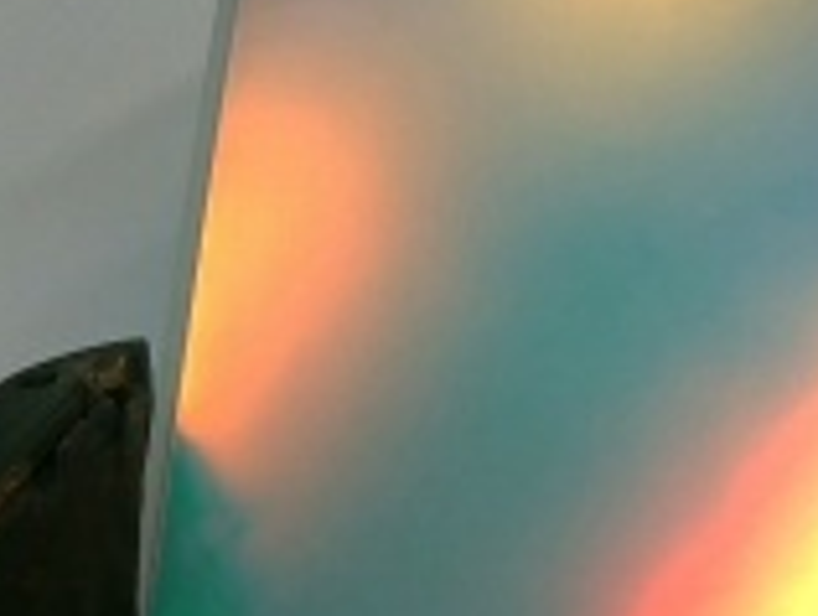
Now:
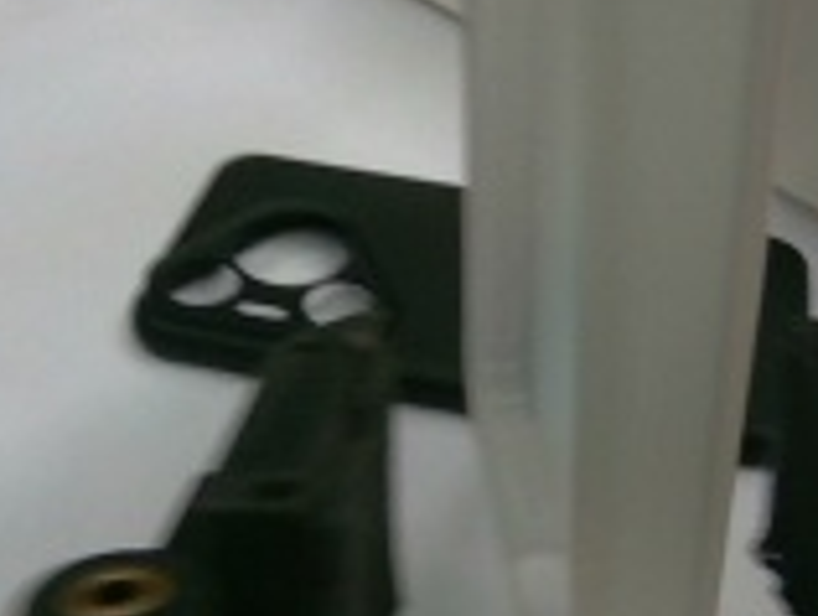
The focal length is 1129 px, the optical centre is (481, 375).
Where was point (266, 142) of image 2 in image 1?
out of view
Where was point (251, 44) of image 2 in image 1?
out of view
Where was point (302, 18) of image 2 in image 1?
out of view
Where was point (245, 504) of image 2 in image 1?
on the gripper
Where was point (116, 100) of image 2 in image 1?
out of view
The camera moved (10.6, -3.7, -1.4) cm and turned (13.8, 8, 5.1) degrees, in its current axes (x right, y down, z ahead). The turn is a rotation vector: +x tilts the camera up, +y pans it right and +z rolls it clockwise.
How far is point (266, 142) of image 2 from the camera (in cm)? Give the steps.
Same point in image 1: out of view, so can't triangulate
Depth ≈ 33.8 cm
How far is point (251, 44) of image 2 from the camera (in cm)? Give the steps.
Same point in image 1: out of view, so can't triangulate
Depth ≈ 37.6 cm
